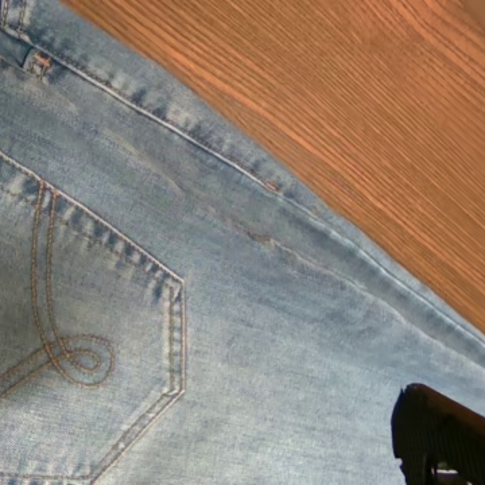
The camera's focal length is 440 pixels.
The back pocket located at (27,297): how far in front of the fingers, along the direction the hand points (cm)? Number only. 11.4
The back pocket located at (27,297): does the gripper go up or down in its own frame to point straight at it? down
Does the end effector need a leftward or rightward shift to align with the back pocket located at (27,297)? left
